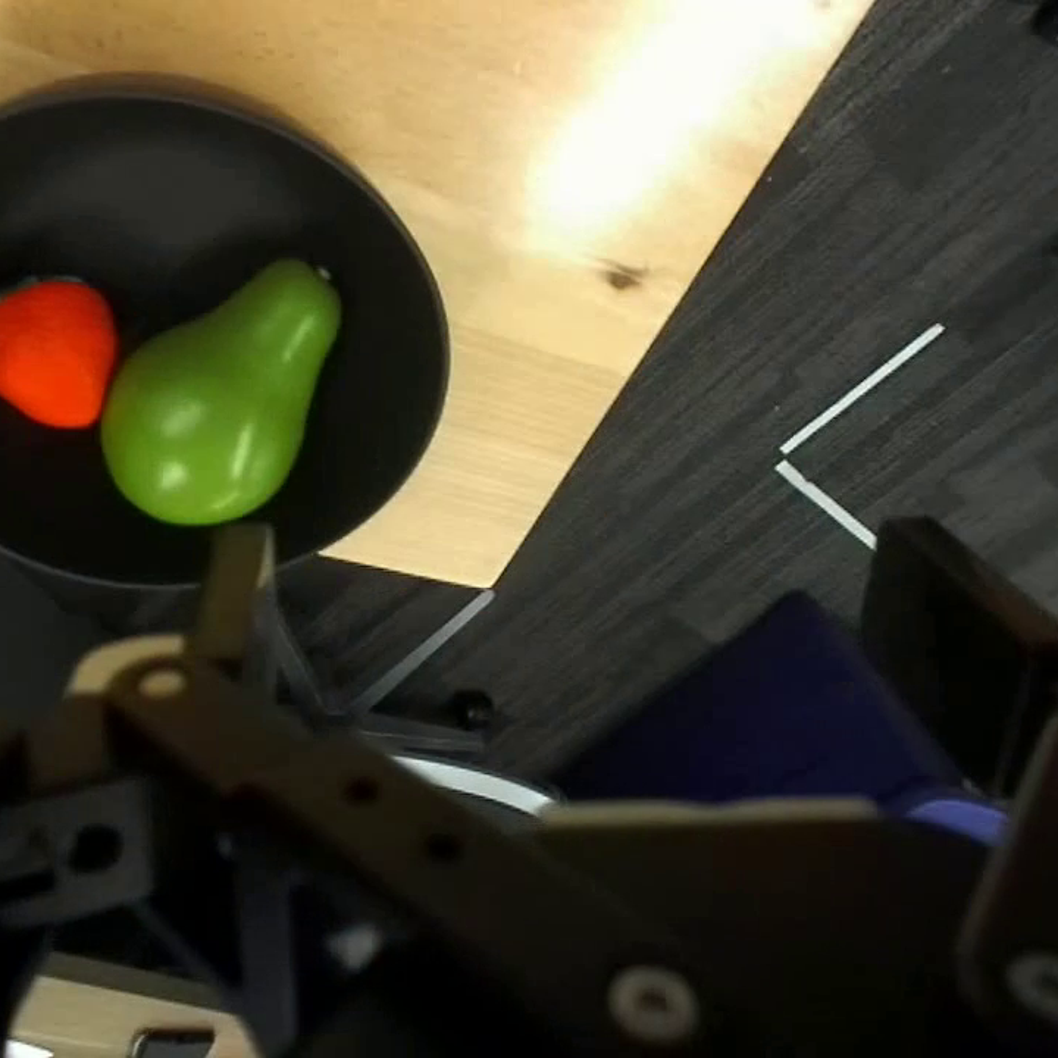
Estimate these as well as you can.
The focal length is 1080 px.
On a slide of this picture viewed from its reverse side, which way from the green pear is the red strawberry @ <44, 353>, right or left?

right

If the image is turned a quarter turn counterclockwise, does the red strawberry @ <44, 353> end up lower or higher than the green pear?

lower

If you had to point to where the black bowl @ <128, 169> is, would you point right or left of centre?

left

